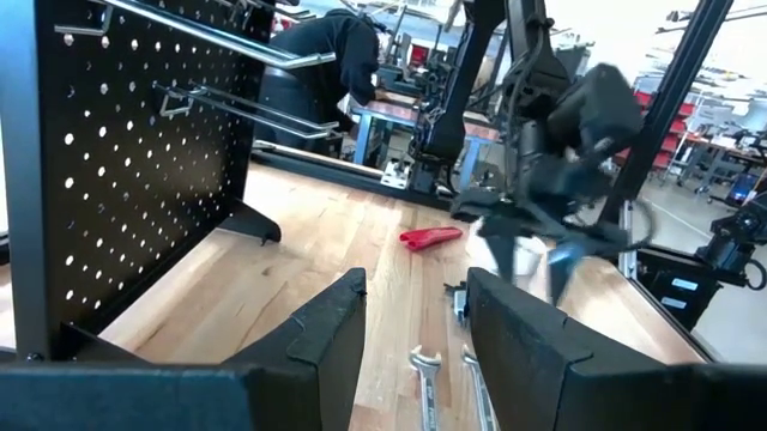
Question: how far is the wrench @ [427, 364] in front of gripper along the direction its pointing
Answer: 180 millimeters

Question: From the camera's perspective on the wrist, up or down to point at the wrench @ [427, 364]?
Answer: Down

Question: left/right distance from the fingertips to the wrench @ [427, 364]
Answer: 25 millimeters right

